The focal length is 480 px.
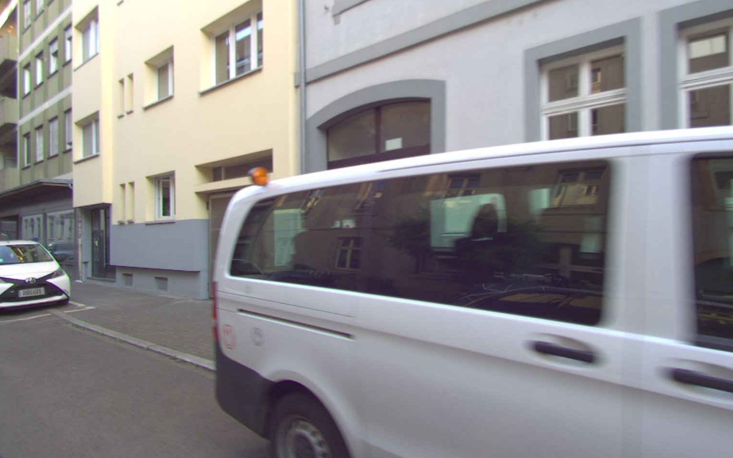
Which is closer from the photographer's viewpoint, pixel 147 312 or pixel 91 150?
pixel 147 312

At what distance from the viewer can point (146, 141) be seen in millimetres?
12439

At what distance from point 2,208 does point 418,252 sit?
1101 inches

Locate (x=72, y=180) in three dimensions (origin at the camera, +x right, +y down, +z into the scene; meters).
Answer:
(-9.36, -1.50, 15.66)

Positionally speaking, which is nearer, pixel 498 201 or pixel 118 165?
pixel 498 201

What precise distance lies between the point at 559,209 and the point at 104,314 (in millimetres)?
10060

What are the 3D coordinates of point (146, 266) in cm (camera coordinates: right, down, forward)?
(-557, 92, 1241)

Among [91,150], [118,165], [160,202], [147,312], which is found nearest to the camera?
[147,312]

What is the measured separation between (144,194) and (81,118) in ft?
15.3

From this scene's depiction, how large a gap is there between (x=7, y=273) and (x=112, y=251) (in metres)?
4.16

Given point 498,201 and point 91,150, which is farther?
point 91,150

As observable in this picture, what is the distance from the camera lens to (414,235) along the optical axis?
80.9 inches

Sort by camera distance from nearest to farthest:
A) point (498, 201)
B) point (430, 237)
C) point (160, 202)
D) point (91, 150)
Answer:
point (498, 201) → point (430, 237) → point (160, 202) → point (91, 150)

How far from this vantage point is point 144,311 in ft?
32.0

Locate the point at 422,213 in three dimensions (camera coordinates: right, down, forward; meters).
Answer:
(0.24, -0.06, 2.06)

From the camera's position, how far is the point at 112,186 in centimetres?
1407

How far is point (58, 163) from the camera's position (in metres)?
17.8

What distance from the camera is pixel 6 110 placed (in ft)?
71.2

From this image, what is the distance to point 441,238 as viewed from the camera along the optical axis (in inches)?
79.4

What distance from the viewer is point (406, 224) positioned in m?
2.23

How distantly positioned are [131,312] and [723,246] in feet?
33.9

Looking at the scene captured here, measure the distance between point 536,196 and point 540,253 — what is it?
23 cm

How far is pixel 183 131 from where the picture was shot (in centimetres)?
1112
